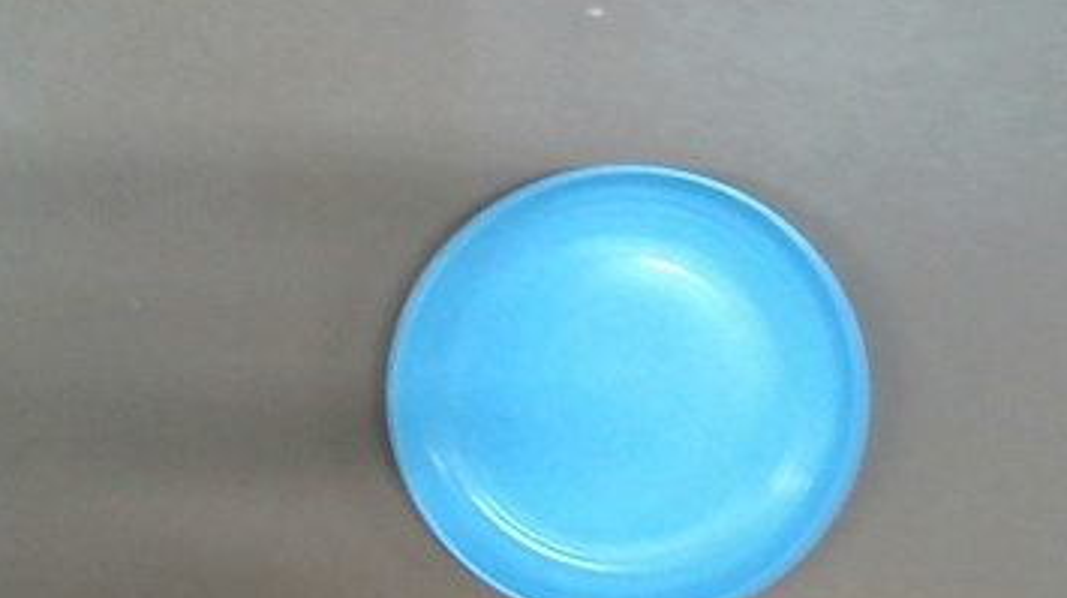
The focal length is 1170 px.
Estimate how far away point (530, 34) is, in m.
0.461
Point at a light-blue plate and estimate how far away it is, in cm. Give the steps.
Pixel: (626, 389)
Edges: (386, 395), (867, 395)
Apparent span = 867 - 386 = 481 px
Physical span ~ 19.7 cm
Distance = focal length * physical span / apparent span = 1170 * 19.7 / 481 = 47.9 cm
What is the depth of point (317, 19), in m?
0.464
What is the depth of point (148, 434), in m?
0.516
